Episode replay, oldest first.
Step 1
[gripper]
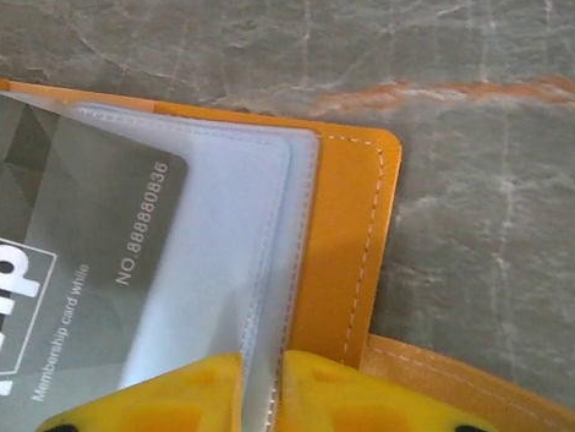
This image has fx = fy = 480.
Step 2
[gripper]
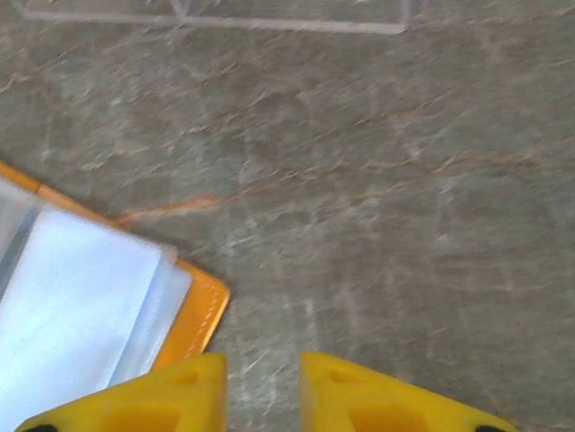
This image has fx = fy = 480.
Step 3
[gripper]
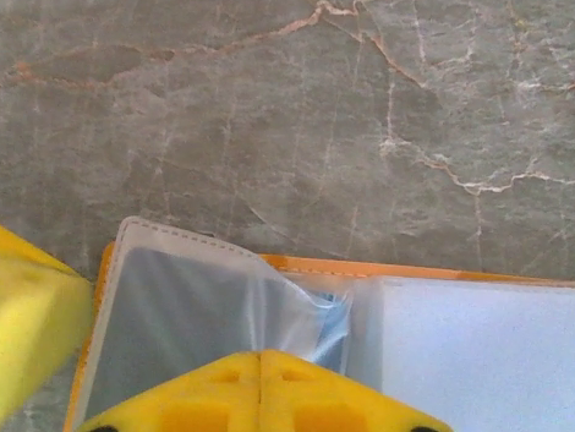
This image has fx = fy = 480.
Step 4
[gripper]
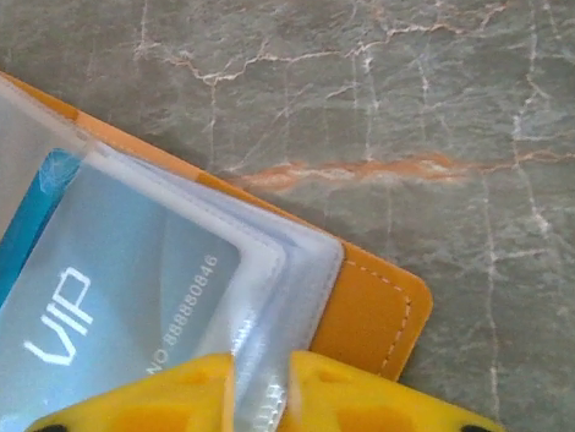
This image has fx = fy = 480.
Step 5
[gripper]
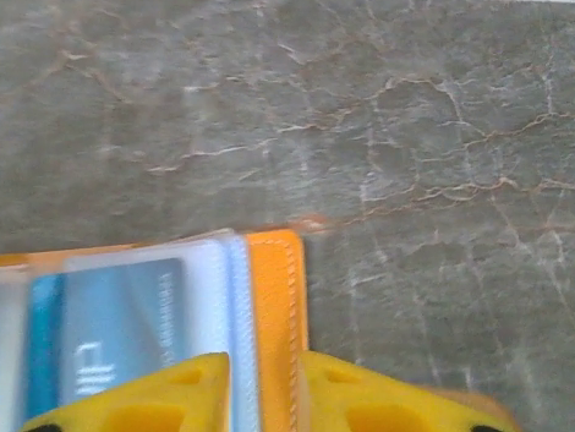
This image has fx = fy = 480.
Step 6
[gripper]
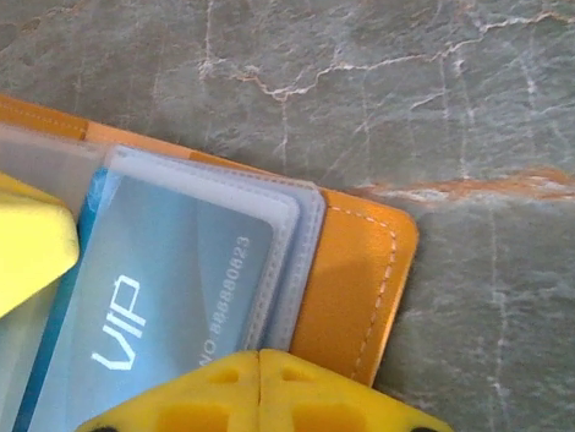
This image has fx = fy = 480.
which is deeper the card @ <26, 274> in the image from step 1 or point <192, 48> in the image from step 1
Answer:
point <192, 48> in the image from step 1
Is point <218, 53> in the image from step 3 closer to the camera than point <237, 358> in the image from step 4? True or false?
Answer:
False
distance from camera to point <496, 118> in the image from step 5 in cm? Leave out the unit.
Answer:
13.6
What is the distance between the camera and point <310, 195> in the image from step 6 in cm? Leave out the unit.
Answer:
9.5
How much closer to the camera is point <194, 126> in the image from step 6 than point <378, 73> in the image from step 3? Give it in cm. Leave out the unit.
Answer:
2.0
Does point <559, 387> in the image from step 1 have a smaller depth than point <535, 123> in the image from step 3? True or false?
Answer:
True
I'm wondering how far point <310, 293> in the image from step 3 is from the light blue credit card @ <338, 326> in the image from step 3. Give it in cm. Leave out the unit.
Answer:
1.1
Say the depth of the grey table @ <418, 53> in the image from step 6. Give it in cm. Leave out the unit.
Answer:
9.9
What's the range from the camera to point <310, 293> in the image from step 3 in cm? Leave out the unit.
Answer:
12.8
